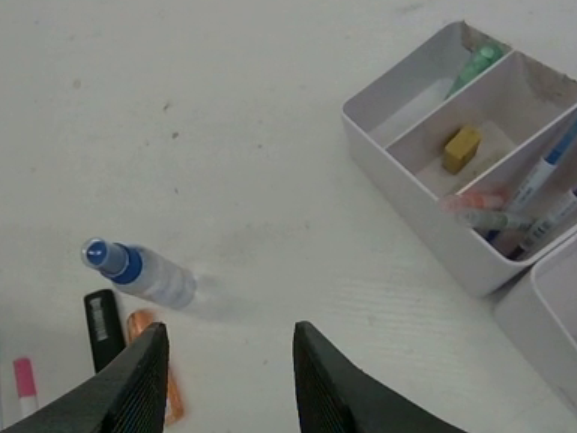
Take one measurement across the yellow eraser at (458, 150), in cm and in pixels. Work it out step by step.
Physical size ~ 3.1 cm
Edges: (443, 166), (477, 132)
Apparent size = sqrt((477 - 443)**2 + (166 - 132)**2) = 48 px
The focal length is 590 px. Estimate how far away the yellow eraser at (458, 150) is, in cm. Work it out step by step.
Distance = focal length * physical size / apparent size = 590 * 3.1 / 48 = 38.1 cm
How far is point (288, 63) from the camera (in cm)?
46.3
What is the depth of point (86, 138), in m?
0.495
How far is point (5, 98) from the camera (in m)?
0.526
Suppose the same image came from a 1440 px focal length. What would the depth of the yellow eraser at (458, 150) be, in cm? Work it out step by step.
Distance = focal length * physical size / apparent size = 1440 * 3.1 / 48 = 93.0 cm
